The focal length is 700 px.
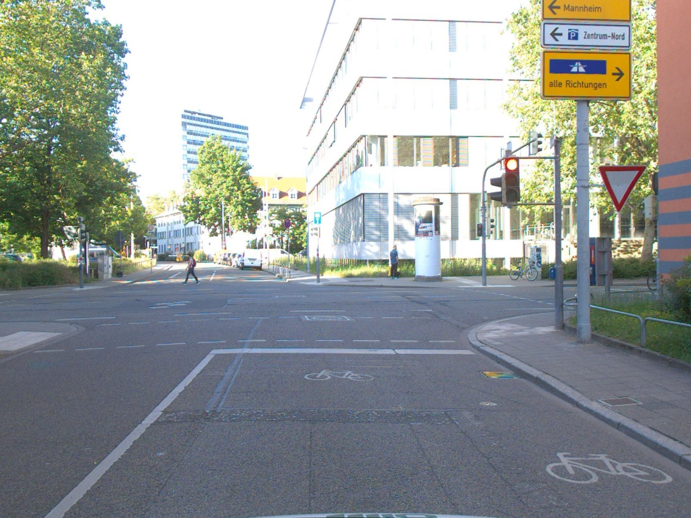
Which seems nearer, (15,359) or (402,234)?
(15,359)

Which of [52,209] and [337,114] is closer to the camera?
[52,209]

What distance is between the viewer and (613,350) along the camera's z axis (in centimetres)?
1038

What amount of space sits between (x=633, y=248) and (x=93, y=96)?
32.6 m

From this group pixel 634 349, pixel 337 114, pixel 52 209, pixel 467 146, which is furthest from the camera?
pixel 337 114

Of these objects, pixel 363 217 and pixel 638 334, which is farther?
pixel 363 217

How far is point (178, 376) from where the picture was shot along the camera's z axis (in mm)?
8989

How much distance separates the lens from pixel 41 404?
7.71m

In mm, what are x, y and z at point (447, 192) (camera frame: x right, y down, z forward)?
(7022, -4328, 47833)

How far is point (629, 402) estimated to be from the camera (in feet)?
24.0

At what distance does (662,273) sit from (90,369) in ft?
30.5

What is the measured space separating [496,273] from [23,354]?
31.8 metres

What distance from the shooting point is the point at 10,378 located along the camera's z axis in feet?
31.4

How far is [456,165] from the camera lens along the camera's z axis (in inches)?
1893

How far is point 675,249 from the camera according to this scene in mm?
16785

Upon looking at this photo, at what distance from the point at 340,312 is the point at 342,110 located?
4201 cm

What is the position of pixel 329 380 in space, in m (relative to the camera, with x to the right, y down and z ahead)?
(-0.20, 1.44, 8.64)

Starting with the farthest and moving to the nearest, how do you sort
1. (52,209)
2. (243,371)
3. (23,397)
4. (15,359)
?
1. (52,209)
2. (15,359)
3. (243,371)
4. (23,397)

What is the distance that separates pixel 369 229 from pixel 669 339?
37.6 m

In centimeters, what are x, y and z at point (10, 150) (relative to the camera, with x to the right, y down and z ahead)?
(-1525, -469, 3170)

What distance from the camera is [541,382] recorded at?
8921 millimetres

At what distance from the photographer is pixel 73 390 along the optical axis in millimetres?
8578

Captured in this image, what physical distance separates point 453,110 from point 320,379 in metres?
41.3
